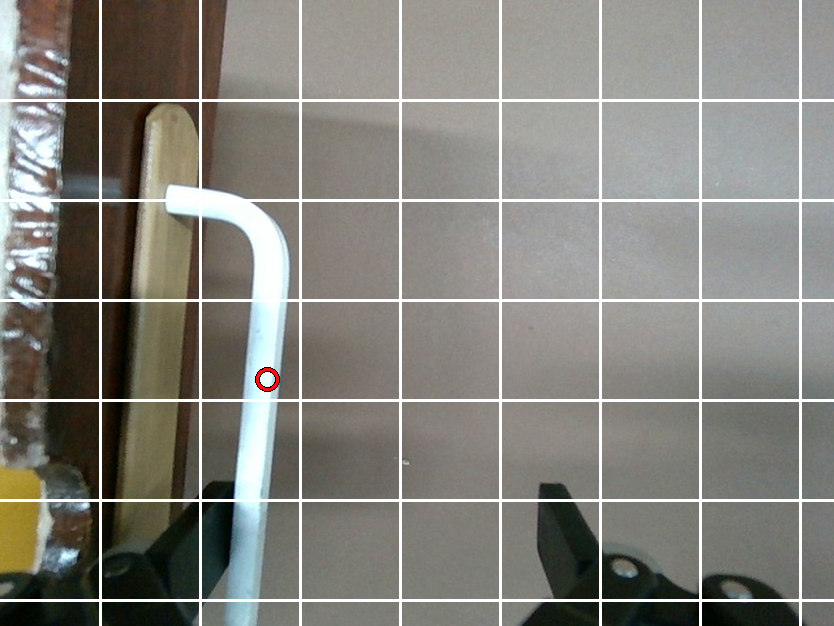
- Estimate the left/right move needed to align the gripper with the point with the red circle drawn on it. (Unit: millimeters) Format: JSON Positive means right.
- {"right_mm": -30}
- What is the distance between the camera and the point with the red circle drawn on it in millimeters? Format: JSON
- {"answer_mm": 133}
